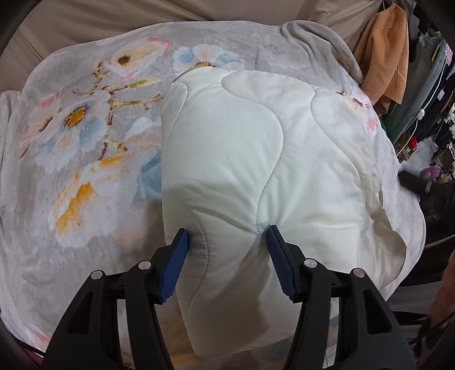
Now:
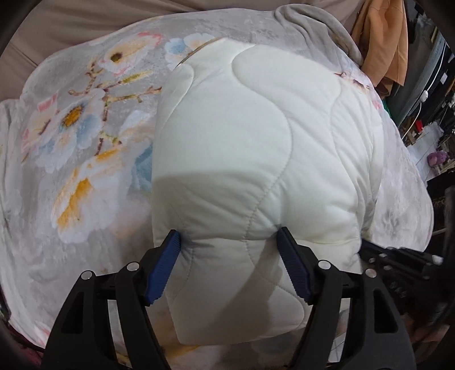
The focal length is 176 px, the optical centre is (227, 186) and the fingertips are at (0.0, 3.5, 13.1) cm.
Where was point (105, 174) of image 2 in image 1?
[109, 180]
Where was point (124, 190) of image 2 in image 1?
[128, 198]
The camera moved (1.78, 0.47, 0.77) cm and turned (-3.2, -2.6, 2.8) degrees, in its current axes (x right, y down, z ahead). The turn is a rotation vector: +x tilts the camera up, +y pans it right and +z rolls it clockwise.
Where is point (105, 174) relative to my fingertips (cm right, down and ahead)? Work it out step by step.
Same point in image 1: (109, 180)
Lens distortion: too large to triangulate
Estimated depth ≈ 21.7 cm
Right of the camera ≈ -18.2 cm
Down from the camera ≈ -1.8 cm
From the fingertips = (right, down, depth) − fingertips = (-18.2, -1.8, 21.7) − (0.0, 3.5, 13.1) = (-18.2, -5.3, 8.6) cm
Would closing now pinch that exact spot? no
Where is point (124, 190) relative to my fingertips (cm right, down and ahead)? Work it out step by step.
Same point in image 1: (128, 198)
Lens distortion: too large to triangulate
Estimated depth ≈ 21.2 cm
Right of the camera ≈ -14.2 cm
Down from the camera ≈ 0.6 cm
From the fingertips = (right, down, depth) − fingertips = (-14.2, 0.6, 21.2) − (0.0, 3.5, 13.1) = (-14.2, -2.9, 8.1) cm
Would closing now pinch that exact spot? no
